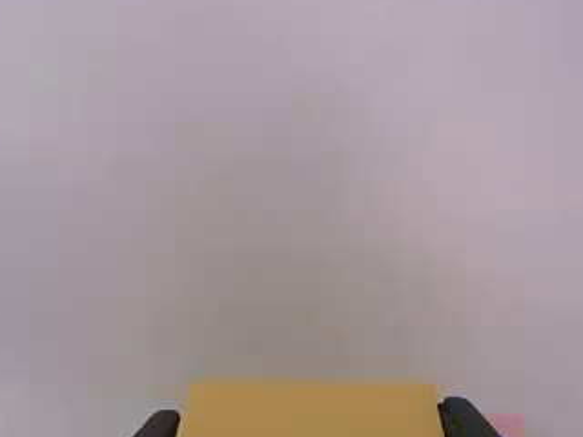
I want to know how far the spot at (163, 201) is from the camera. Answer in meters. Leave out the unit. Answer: 0.180
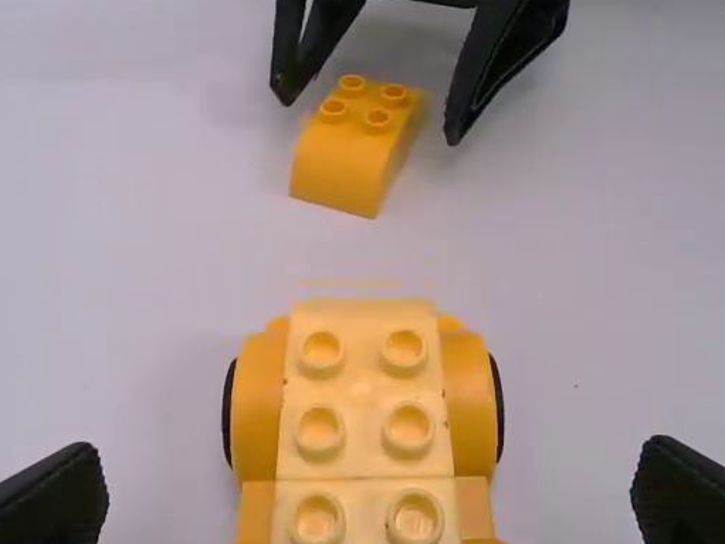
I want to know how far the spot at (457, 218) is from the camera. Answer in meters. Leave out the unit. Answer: 0.192
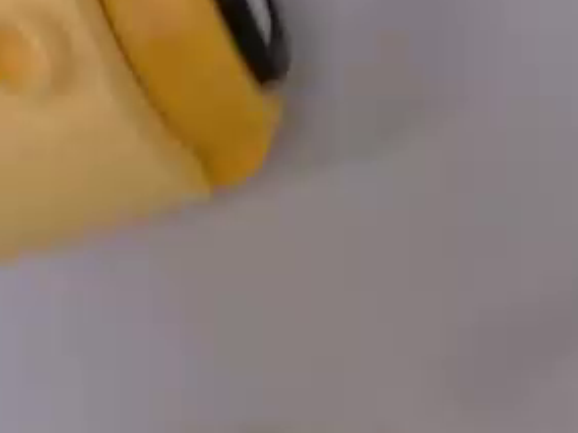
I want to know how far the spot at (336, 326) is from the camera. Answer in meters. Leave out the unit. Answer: 0.145
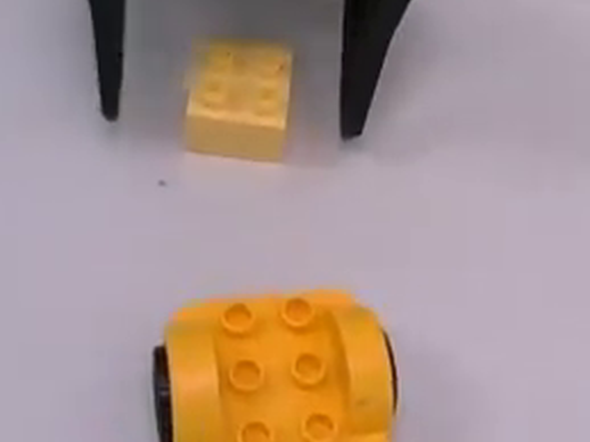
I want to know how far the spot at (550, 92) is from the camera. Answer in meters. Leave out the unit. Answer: 0.334
